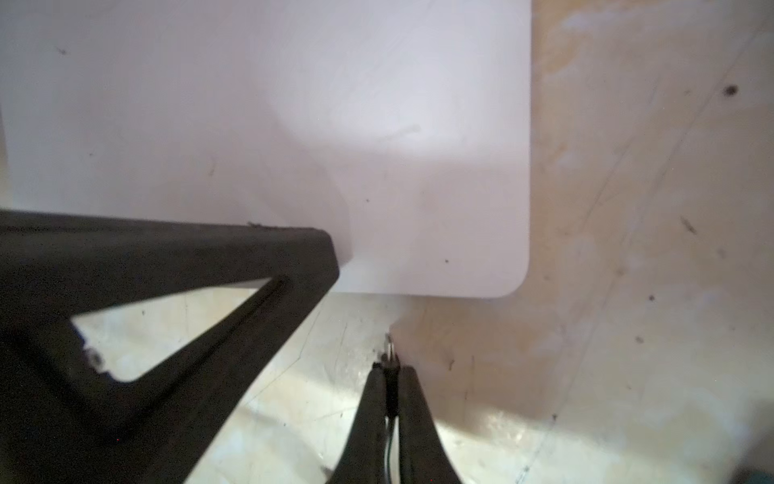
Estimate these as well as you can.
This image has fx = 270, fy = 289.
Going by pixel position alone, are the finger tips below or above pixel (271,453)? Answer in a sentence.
The finger tips appear above pixel (271,453) in the photo.
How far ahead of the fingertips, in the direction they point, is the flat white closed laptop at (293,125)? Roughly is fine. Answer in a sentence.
I'd say 3 cm.
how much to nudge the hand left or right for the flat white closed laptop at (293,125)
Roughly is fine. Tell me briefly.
Looks like 3 cm left.
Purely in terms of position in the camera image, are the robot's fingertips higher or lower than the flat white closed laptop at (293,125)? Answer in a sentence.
In the camera image, the robot's fingertips appear lower than the flat white closed laptop at (293,125).
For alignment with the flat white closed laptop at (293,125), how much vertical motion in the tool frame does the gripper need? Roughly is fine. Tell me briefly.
8 cm up in the wrist view.
